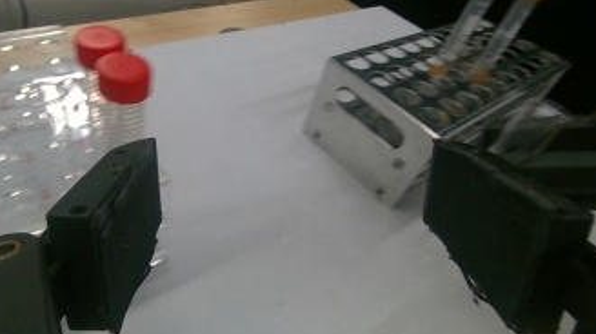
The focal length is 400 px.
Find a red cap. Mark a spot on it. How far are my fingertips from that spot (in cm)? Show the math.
Where the fingertips would meet: pixel (288, 180), depth: about 11.2 cm
Red cap: pixel (99, 40), depth: about 15.9 cm
Ahead = object depth - fingertip depth = 15.9 - 11.2 = 4.7 cm
Right of the fingertips: about -7.2 cm
Down from the fingertips: about -5.4 cm
Straight-line distance = sqrt(ahead^2 + right^2 + down^2) = sqrt(4.7^2 + (-7.2)^2 + (-5.4)^2) = 10.2 cm
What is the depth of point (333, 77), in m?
0.297
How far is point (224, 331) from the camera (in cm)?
21.1
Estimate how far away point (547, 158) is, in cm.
14.5
